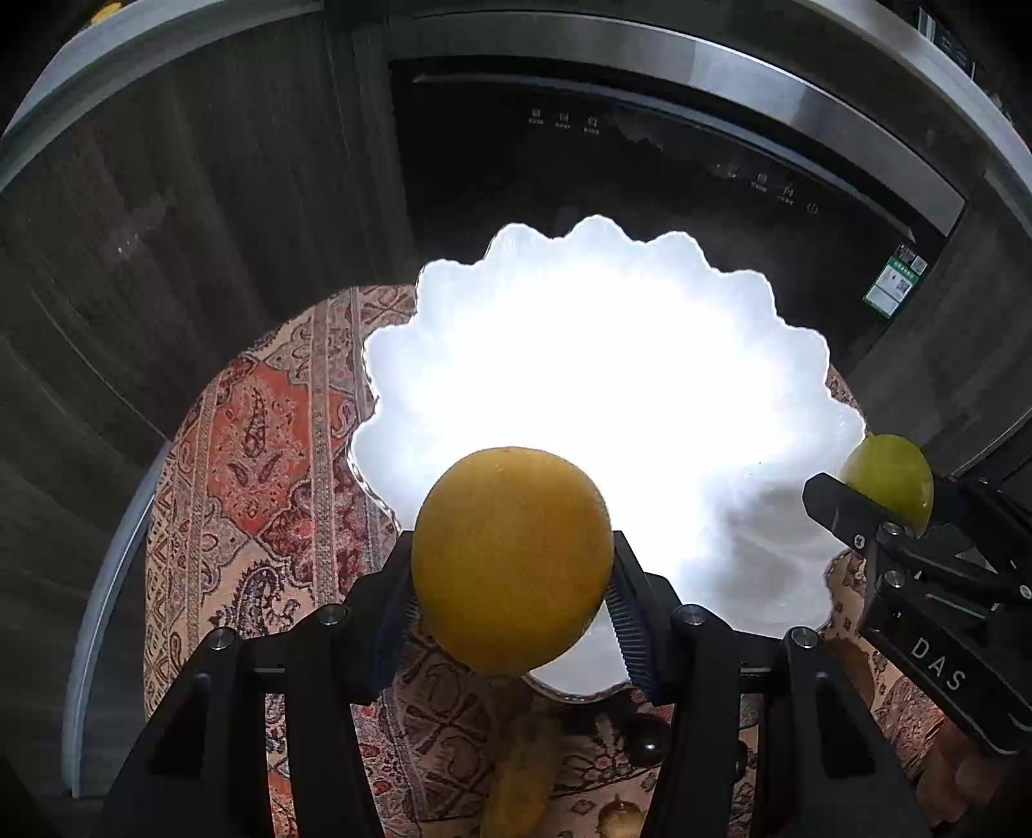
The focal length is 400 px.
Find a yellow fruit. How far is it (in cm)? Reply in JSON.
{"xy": [514, 536], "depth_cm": 8.3}
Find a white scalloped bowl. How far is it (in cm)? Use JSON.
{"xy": [604, 350], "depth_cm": 26.1}
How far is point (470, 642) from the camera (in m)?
0.081
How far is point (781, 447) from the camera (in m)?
0.211
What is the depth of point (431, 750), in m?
0.155
